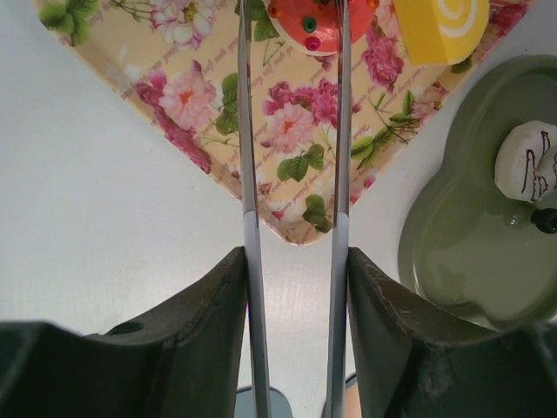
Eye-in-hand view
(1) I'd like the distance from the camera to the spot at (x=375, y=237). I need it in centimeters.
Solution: 30.1 cm.
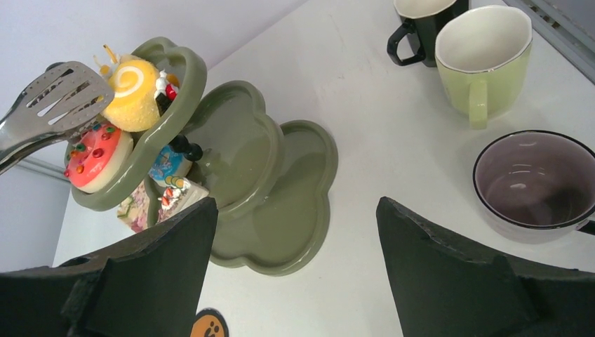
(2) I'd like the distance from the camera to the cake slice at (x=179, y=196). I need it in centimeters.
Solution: 35.0 cm.
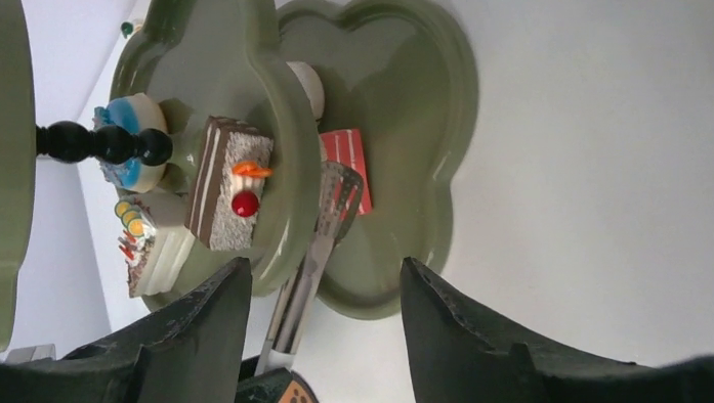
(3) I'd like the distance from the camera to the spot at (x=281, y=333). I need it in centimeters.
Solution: 30.9 cm.
